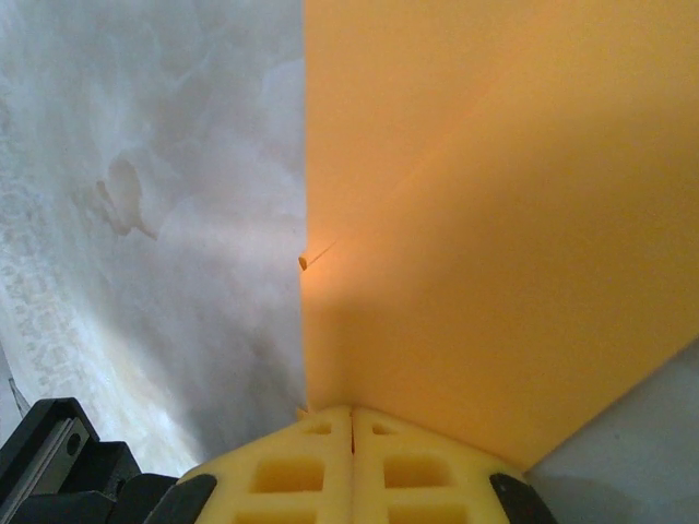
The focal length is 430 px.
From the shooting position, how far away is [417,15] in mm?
59

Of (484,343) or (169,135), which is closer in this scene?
(484,343)

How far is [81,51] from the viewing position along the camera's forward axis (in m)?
0.137

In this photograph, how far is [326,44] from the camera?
71mm

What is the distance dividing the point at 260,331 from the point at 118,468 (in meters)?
0.071

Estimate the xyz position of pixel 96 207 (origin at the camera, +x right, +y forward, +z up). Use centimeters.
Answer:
(-10.0, 16.8, 2.3)

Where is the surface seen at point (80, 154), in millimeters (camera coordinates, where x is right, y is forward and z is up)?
(-104, 164, 43)

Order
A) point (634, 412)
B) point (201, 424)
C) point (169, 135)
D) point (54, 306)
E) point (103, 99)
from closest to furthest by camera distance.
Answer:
point (634, 412) < point (169, 135) < point (103, 99) < point (201, 424) < point (54, 306)

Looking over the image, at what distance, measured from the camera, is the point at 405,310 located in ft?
0.247

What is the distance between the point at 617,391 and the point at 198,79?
101mm

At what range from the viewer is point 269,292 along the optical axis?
10.2 cm

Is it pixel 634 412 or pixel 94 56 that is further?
pixel 94 56

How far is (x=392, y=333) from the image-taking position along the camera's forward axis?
3.10 inches

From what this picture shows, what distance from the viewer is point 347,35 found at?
6.7 cm

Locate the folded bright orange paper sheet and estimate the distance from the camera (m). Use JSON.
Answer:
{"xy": [492, 218], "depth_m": 0.061}

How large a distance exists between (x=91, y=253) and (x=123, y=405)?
8.6 cm

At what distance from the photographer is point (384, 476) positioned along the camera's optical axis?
7.1cm
